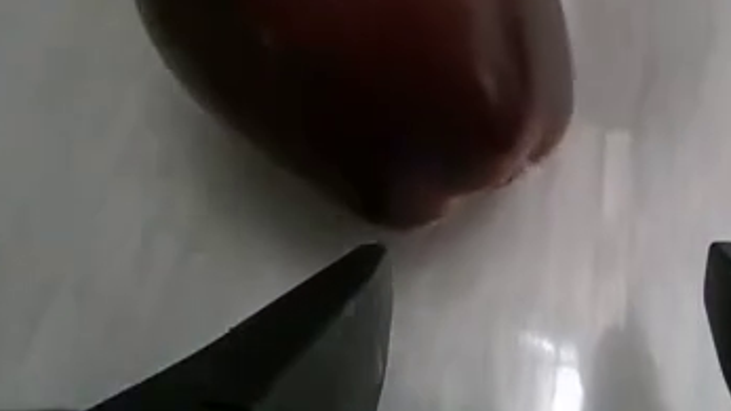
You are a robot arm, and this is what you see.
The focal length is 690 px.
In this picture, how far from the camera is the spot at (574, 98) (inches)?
6.1 inches
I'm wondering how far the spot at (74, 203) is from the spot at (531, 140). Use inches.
3.7 inches
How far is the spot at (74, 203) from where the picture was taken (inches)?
6.0 inches
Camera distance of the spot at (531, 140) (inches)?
4.7 inches
